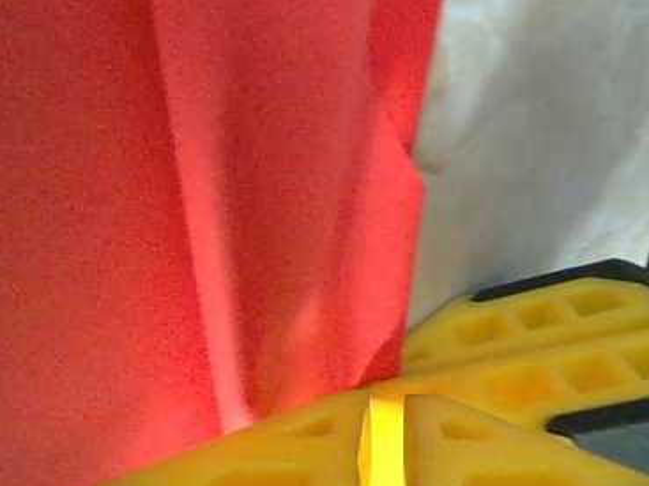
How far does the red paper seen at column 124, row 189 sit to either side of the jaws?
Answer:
1.3 inches left
